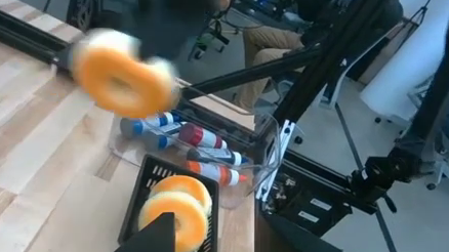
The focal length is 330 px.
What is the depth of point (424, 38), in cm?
377.8
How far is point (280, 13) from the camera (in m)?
1.84
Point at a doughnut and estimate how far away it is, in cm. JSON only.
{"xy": [174, 202], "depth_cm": 35.8}
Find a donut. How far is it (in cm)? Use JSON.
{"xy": [184, 183], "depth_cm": 41.6}
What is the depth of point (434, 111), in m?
0.60
